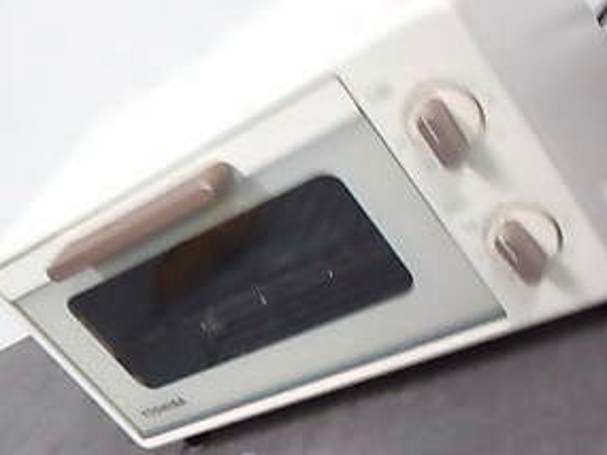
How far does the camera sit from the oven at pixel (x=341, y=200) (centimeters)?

50cm.

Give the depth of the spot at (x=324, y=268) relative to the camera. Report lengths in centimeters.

Depth: 53cm.

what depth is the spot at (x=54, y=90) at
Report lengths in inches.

Close to 38in.

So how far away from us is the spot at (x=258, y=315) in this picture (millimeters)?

I'd estimate 573mm.

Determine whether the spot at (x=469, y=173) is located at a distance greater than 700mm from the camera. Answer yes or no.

No.

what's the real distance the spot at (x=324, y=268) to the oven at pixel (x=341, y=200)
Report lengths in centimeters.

I get 5cm.

